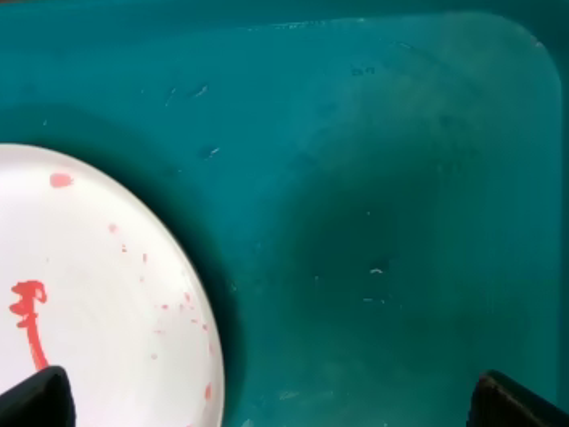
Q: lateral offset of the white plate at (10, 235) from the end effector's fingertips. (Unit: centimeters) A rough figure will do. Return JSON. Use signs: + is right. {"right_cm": -12}
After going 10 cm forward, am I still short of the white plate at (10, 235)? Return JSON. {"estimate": true}
